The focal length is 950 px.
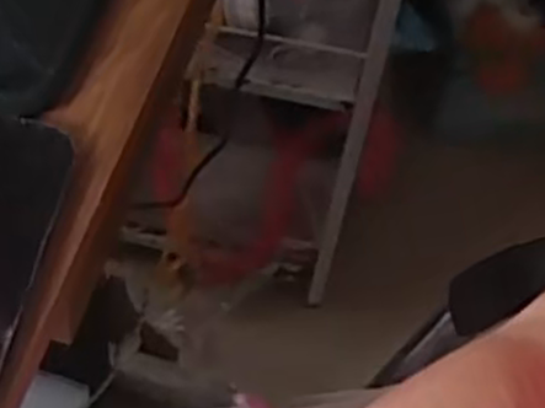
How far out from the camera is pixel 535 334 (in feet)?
0.920

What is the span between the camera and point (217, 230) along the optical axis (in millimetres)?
1061

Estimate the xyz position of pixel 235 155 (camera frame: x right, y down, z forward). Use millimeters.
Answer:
(-38, -50, 970)

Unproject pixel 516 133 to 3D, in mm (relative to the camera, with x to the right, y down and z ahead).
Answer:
(316, -94, 1285)

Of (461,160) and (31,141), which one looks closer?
(31,141)

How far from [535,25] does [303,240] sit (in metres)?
0.354

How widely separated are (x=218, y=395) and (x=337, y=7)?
396 millimetres

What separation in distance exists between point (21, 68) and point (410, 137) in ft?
3.110

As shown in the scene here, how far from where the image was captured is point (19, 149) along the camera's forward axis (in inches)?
12.90

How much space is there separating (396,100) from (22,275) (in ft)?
3.136

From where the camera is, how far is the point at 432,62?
118.0cm

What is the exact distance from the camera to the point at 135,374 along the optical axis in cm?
92.0

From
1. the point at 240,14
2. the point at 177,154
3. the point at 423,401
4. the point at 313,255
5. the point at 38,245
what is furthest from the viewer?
the point at 313,255

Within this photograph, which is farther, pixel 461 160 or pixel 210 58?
pixel 461 160

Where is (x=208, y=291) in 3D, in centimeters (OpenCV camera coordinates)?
(-7.3, 10.0, 108.6)

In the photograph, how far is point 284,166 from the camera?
98.5 cm

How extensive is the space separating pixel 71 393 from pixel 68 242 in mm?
440

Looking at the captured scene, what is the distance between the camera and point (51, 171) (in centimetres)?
32.2

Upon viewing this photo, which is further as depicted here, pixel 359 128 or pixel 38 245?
pixel 359 128

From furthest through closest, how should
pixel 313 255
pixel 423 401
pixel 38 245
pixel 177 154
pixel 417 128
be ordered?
pixel 417 128
pixel 313 255
pixel 177 154
pixel 38 245
pixel 423 401

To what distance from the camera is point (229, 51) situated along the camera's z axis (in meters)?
0.858

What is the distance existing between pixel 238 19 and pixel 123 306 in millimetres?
289

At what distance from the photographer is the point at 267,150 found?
965 millimetres
